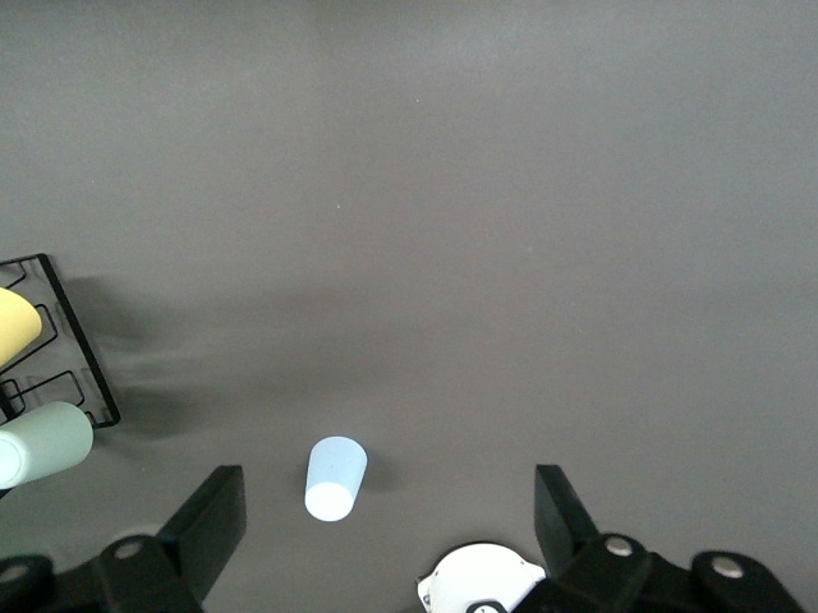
**Please provide the camera-relative position of the blue cup as an (x, y, z) triple in centimeters, using the convention x right, y down, z forward.**
(-9.0, 20.1, 57.9)

